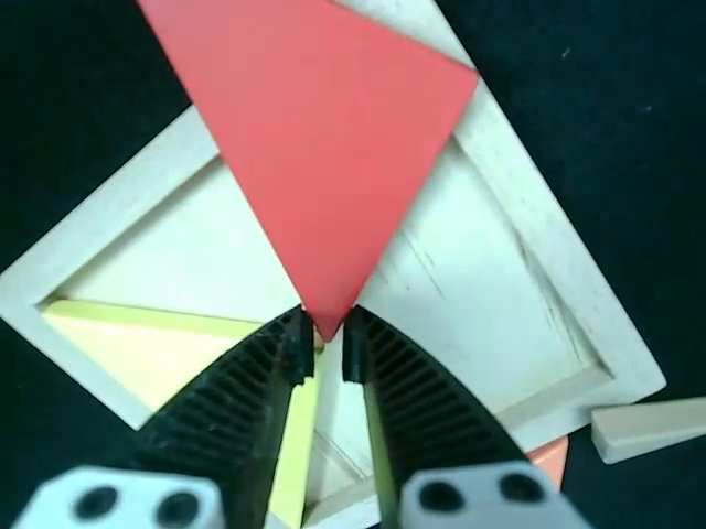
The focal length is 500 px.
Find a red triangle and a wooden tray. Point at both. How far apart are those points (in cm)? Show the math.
Red triangle: pixel (319, 142), depth ≈ 10.4 cm
Wooden tray: pixel (551, 276), depth ≈ 11.9 cm
Difference across the image ≈ 6.1 cm
Depth difference = 11.9 − 10.4 = 1.5 cm
Straight-line distance = √(difference across the image² + depth difference²) = √(6.1² + 1.5²) = 6.3 cm
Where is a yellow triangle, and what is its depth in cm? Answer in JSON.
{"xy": [154, 354], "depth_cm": 13.2}
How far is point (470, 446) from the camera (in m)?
0.09
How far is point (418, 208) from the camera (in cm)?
11.8
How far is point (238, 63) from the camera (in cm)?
9.7
